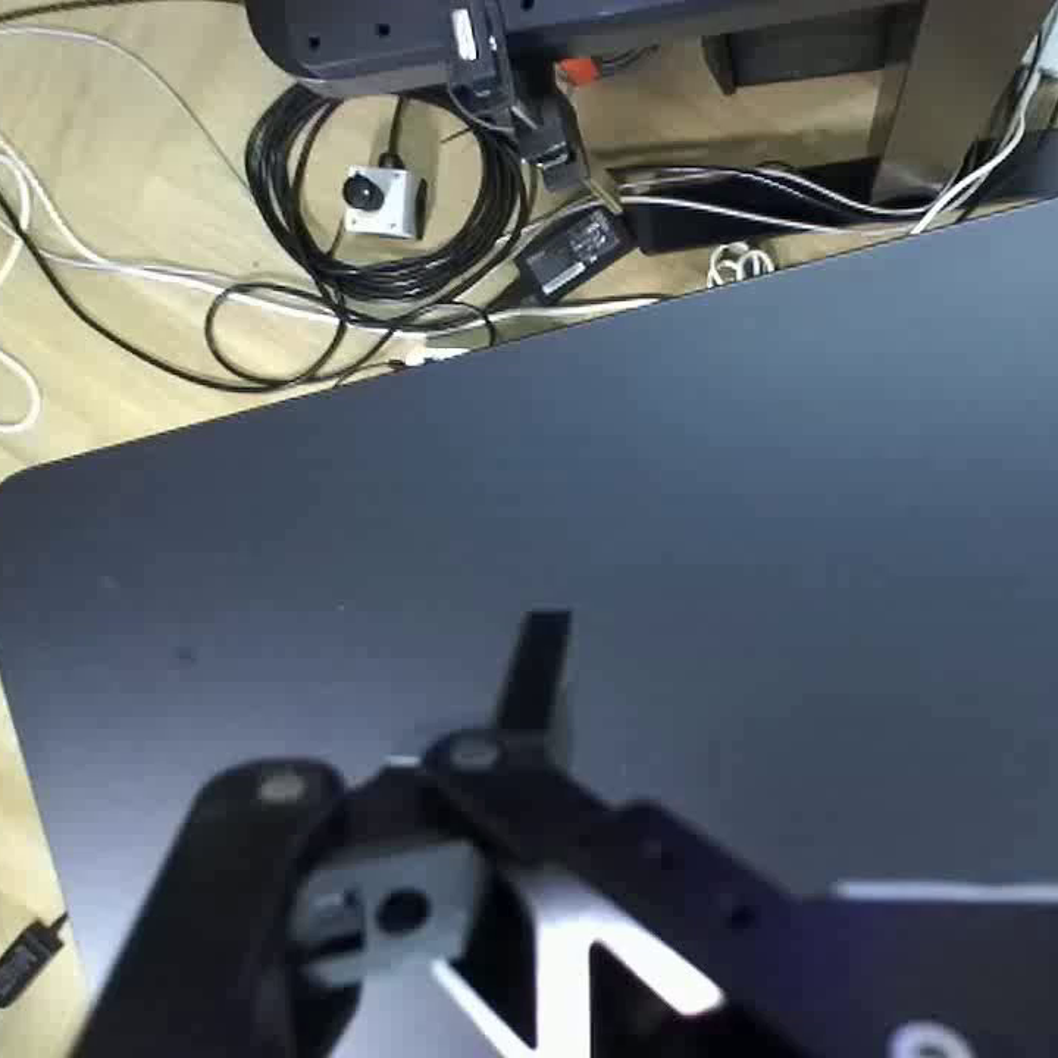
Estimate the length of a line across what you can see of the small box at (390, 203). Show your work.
True size ≈ 9.1 cm
Endpoints: (344, 202), (417, 204)
Size in the image = √((417 - 344)² + (204 - 202)²) = 73 px
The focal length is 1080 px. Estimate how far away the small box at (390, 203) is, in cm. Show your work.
Depth = focal length · true size / size in the image = 1080 · 9.1 / 73 = 134.6 cm
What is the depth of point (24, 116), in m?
1.425
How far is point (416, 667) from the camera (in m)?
0.583
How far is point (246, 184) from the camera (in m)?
1.391
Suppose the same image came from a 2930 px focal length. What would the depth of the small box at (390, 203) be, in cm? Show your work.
Depth = focal length · true size / size in the image = 2930 · 9.1 / 73 = 365.2 cm
